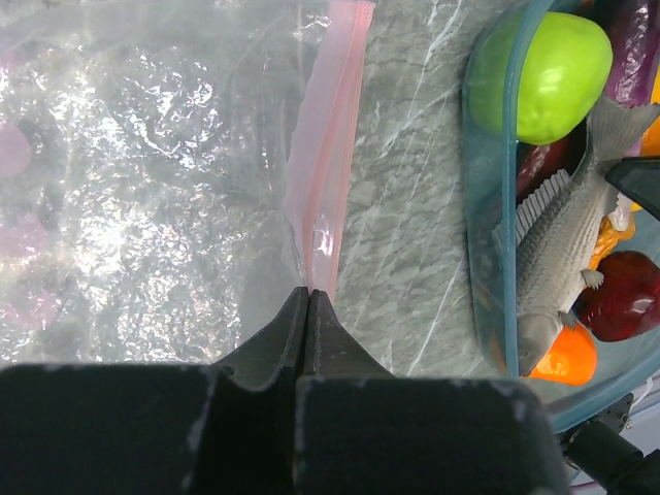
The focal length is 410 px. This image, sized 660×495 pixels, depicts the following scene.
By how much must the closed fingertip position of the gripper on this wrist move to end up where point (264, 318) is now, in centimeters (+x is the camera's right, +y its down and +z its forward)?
(-3.9, 3.0, 13.6)

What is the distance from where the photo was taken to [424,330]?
0.354 metres

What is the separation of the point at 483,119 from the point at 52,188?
0.247 m

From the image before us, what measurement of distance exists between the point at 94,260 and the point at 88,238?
0.013m

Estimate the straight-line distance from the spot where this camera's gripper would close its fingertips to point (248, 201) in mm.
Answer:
123

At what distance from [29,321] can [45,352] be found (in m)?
0.022

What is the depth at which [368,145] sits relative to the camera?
0.273 metres

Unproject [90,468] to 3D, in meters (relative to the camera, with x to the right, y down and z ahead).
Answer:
(-0.017, 0.016, 0.029)

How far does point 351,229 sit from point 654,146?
25.8 centimetres

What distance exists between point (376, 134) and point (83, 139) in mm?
175

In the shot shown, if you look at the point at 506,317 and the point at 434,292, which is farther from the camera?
the point at 434,292

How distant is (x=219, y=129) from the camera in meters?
0.233

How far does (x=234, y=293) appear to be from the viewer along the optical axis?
0.270m

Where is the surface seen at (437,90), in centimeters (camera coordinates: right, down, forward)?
(7.6, -11.2, 28.1)

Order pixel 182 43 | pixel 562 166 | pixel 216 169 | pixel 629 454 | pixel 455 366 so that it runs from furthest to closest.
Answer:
1. pixel 629 454
2. pixel 455 366
3. pixel 562 166
4. pixel 216 169
5. pixel 182 43

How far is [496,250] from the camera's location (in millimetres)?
267

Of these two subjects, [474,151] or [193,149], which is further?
[474,151]

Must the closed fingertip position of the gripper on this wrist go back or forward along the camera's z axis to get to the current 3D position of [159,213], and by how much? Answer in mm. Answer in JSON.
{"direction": "forward", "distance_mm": 86}

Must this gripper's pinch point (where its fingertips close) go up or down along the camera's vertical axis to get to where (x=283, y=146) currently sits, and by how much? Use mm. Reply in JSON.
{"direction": "up", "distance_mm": 82}

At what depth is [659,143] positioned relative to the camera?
0.321 meters

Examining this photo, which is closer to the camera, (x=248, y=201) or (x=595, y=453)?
(x=248, y=201)

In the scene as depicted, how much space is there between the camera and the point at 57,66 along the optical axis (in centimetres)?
19.4

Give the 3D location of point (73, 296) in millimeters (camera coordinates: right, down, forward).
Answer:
(-147, 27, 231)

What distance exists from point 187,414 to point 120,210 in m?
0.224

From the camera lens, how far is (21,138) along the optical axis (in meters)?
0.197

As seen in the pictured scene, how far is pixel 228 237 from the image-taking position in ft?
0.840

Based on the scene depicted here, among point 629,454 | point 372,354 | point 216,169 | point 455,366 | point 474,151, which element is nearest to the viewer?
point 216,169
